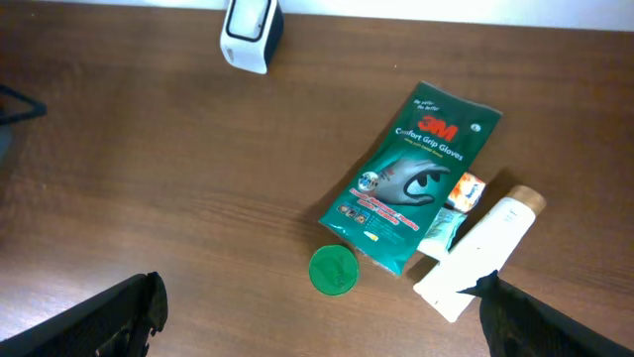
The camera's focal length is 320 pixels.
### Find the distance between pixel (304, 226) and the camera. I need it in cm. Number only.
52.3

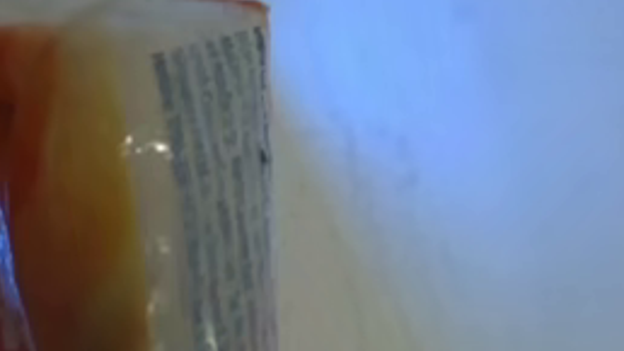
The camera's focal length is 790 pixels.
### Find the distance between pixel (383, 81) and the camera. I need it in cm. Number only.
18.5

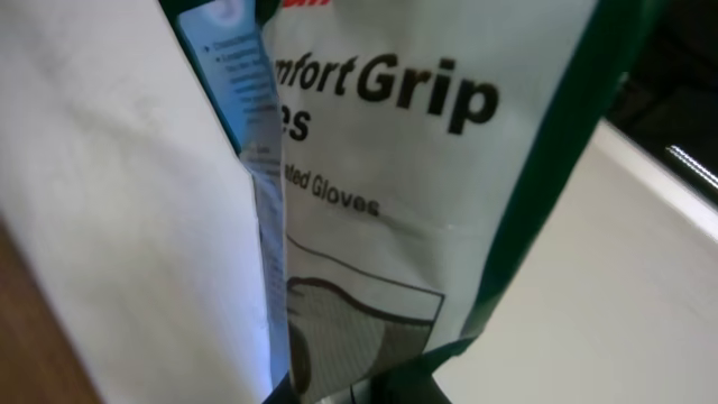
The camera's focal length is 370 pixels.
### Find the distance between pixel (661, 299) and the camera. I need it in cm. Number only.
17.7

